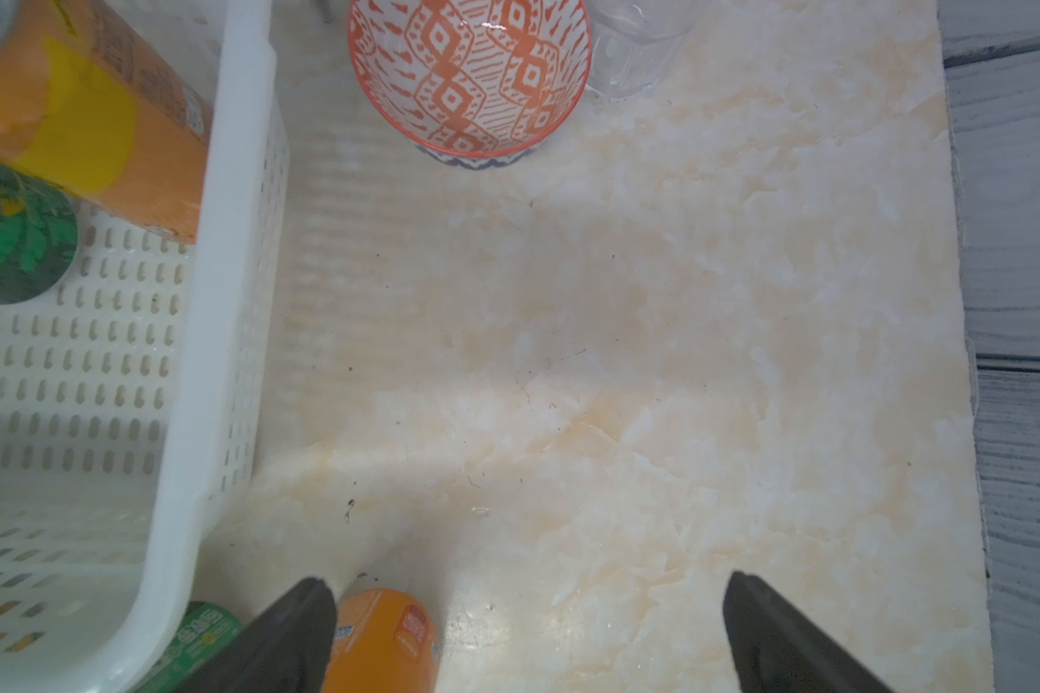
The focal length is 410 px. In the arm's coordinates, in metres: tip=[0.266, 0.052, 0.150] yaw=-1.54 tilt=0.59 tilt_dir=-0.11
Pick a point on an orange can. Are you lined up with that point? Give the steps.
Orange can: pixel (70, 104)
Spot straight below the gripper: (512, 473)
Gap right in the picture ≈ -0.144 m
Gap up in the picture ≈ 0.125 m
Picture right, in the arm's axes = (cos(yaw), sin(yaw)) = (cos(-1.54), sin(-1.54)) = (0.031, -1.000)
Picture up, in the arm's axes = (-sin(yaw), cos(yaw)) = (1.000, 0.031)
Move = gap right · picture right + gap up · picture up = -0.144 · (0.031, -1.000) + 0.125 · (1.000, 0.031) = (0.121, 0.148) m
Goal = tip + move = (0.266, 0.052) + (0.121, 0.148) = (0.387, 0.200) m
Distance to move = √(0.121² + 0.148²) = 0.191 m
Lined up (within 0.02 m)? 0.191 ≥ 0.02, so no
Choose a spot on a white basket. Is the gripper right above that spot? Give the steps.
White basket: pixel (107, 372)
Spot straight below the gripper: (512, 473)
Gap right in the picture ≈ -0.213 m
Gap up in the picture ≈ 0.051 m
Picture right, in the arm's axes = (cos(yaw), sin(yaw)) = (cos(-1.54), sin(-1.54)) = (0.031, -1.000)
Picture up, in the arm's axes = (-sin(yaw), cos(yaw)) = (1.000, 0.031)
Move = gap right · picture right + gap up · picture up = -0.213 · (0.031, -1.000) + 0.051 · (1.000, 0.031) = (0.044, 0.215) m
Goal = tip + move = (0.266, 0.052) + (0.044, 0.215) = (0.310, 0.267) m
Distance to move = √(0.044² + 0.215²) = 0.219 m
Lined up (within 0.02 m)? 0.219 ≥ 0.02, so no
